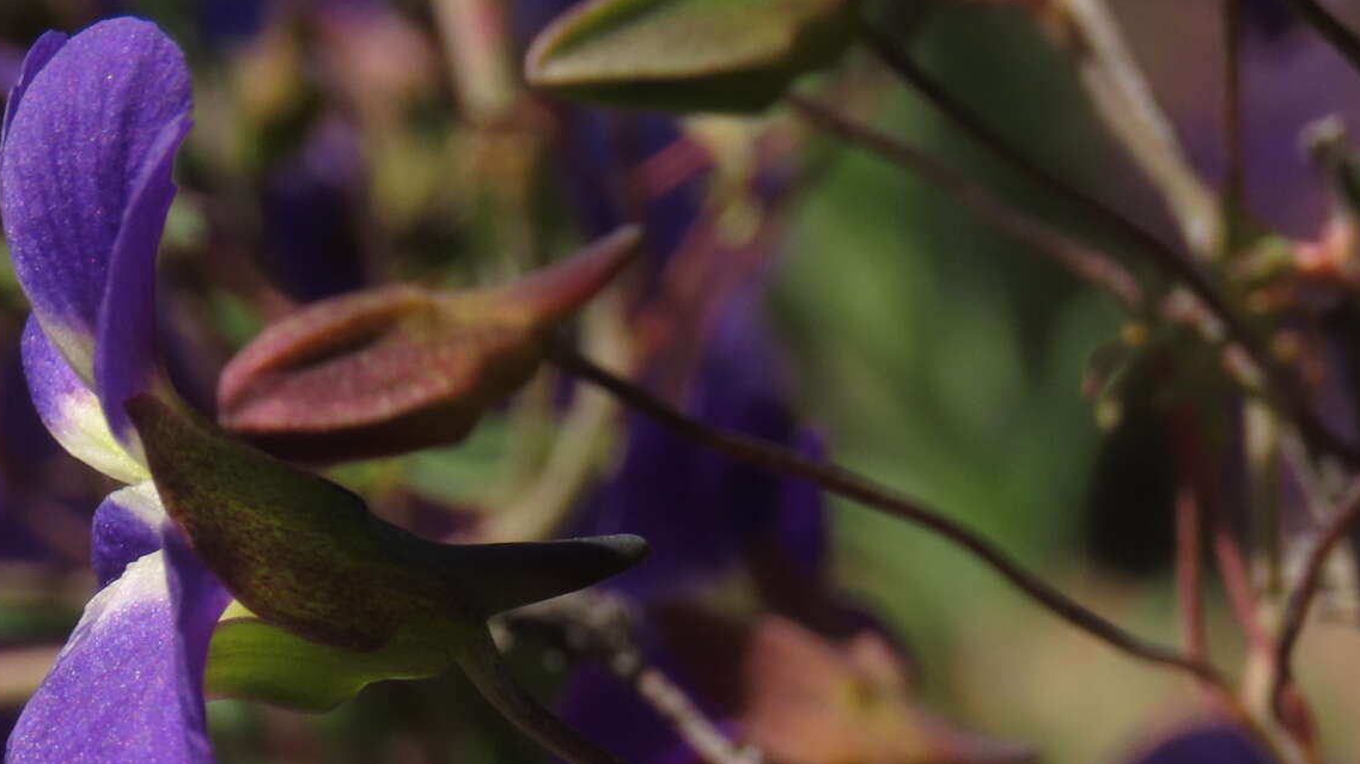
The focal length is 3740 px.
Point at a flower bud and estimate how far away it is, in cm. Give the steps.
Location: (403, 360)
Opposite edges: (226, 423), (638, 248)
Span in the image = sqrt((638 - 226)**2 + (423 - 248)**2) = 448 px
True span ~ 1.0 cm
Distance = focal length * true span / span in the image = 3740 * 1.0 / 448 = 8.3 cm
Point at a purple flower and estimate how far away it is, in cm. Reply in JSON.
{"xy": [158, 593], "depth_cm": 8.4}
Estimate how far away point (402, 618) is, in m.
0.082
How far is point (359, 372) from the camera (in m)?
0.084
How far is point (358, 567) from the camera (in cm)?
8.2
